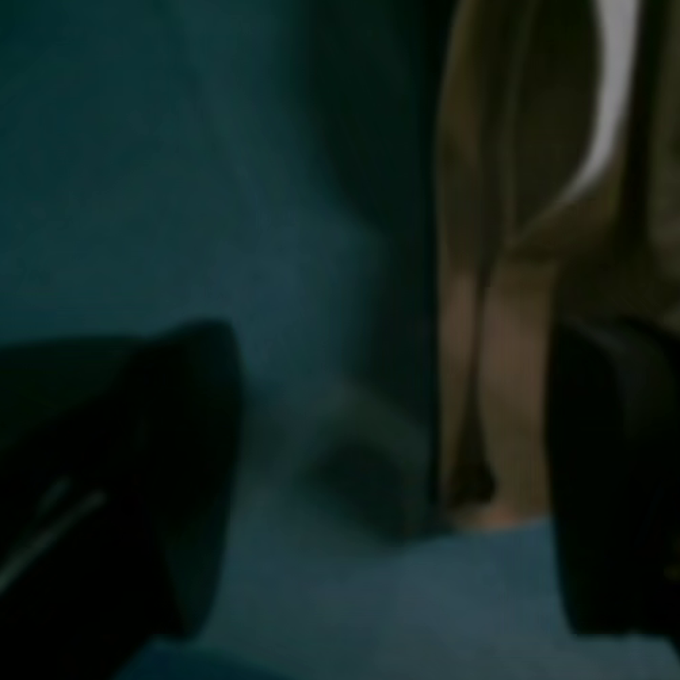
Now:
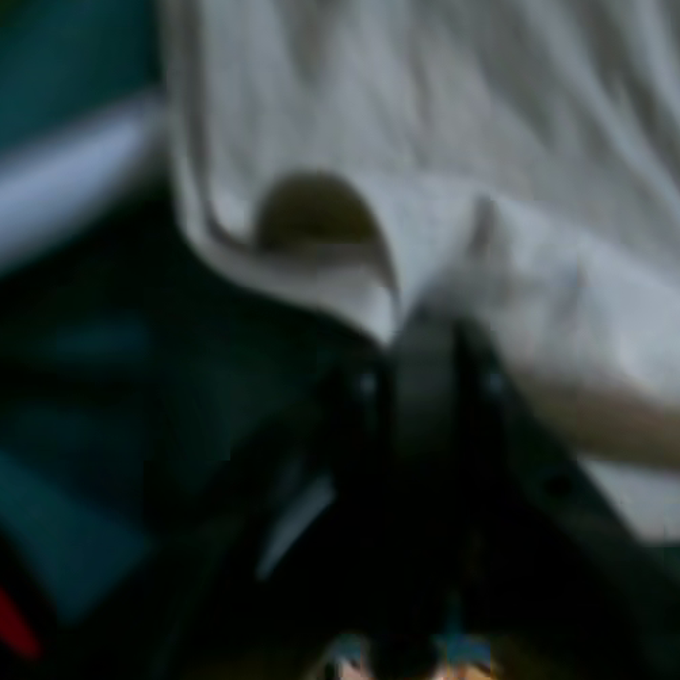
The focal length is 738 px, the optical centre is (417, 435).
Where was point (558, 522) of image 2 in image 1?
on the gripper
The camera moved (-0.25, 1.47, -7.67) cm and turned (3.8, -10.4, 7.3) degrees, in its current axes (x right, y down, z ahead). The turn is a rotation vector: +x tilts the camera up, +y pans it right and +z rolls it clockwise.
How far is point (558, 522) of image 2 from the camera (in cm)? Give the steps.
In image 1: it moves with the camera, so can't triangulate
Depth by eye: about 8.0 cm
